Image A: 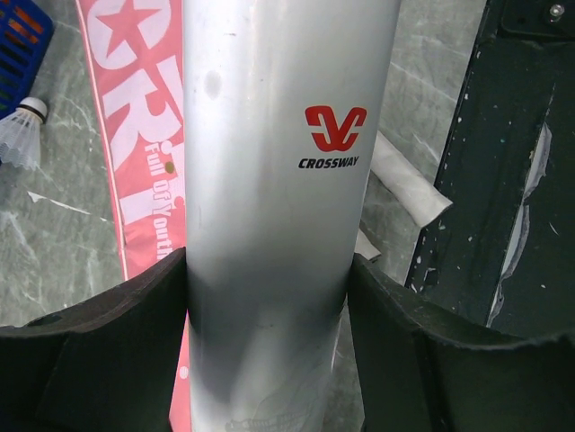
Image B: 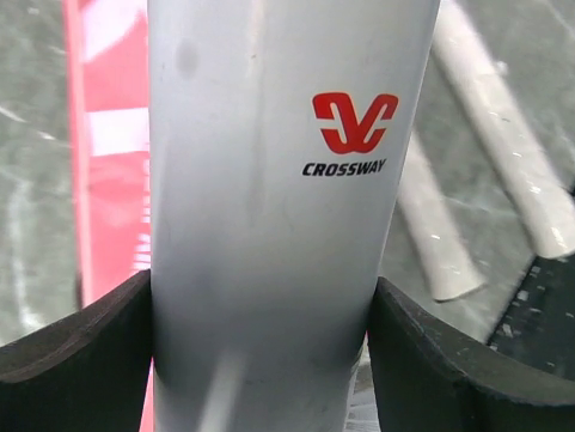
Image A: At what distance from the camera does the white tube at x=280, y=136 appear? 90 mm from the camera.
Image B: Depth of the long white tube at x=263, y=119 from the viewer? 91 mm from the camera.
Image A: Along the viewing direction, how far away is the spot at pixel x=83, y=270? Depth: 375 mm.
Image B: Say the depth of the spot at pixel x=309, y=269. Approximately 104 mm.
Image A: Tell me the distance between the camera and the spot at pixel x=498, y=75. It's about 286 mm away.
